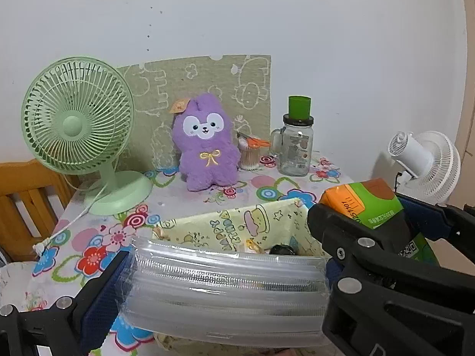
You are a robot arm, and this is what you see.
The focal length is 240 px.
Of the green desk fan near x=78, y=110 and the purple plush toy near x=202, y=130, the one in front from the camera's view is the green desk fan.
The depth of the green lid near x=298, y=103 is 47.5 centimetres.
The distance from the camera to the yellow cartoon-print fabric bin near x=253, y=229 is 30.8 centimetres.
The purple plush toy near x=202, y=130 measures 11.9 centimetres across.
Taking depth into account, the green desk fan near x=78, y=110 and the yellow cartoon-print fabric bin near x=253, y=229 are 32.5 centimetres apart.
